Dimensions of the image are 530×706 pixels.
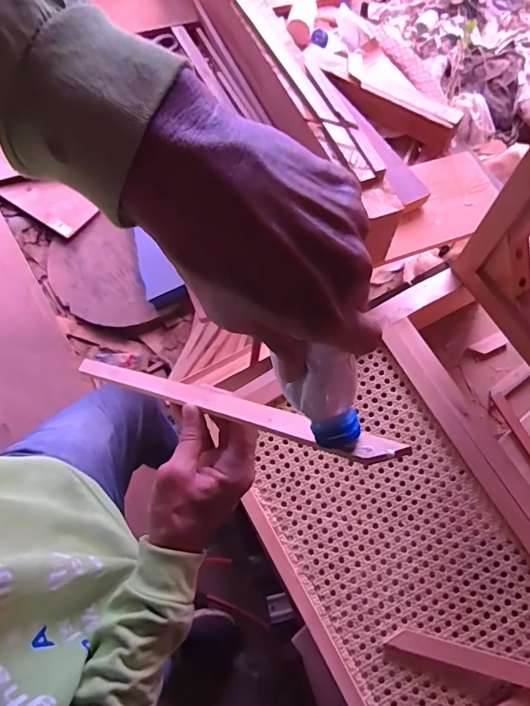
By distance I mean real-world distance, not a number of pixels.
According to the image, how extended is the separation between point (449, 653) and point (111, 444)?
0.53 meters

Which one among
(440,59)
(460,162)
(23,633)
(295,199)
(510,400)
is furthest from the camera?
(440,59)

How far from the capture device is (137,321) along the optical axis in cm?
142.9

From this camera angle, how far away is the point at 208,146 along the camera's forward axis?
186 millimetres

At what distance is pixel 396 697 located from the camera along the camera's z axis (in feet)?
1.58

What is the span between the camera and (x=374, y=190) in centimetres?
58.1

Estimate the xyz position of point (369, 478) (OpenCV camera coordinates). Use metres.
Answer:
(0.132, 0.158, 0.562)

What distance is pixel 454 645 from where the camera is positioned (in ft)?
1.58

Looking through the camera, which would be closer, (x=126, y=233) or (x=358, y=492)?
(x=358, y=492)

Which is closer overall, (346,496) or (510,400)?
(346,496)

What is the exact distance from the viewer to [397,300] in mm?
623

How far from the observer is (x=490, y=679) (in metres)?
0.46

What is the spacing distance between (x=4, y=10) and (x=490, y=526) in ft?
1.92

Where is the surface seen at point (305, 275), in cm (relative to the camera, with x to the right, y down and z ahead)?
(1.9, -3.3, 20.7)

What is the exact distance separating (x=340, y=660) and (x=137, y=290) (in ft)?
3.91

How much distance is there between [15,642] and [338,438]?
269 mm

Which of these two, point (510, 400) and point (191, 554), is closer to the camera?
point (191, 554)

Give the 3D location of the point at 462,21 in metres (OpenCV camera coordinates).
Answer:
(0.717, -1.185, 1.709)

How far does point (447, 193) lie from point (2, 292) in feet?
4.12

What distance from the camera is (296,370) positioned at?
28.0 centimetres

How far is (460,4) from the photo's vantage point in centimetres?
174.6

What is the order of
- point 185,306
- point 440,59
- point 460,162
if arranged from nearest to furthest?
point 460,162
point 185,306
point 440,59

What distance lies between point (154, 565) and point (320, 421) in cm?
18.9
